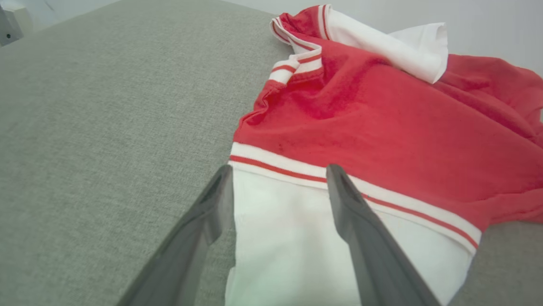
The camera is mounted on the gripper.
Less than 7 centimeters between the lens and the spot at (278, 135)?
No

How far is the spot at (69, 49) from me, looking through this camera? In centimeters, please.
22.1 centimeters

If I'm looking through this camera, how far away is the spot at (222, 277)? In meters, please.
0.118 meters

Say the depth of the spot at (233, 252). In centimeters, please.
12.4 centimeters

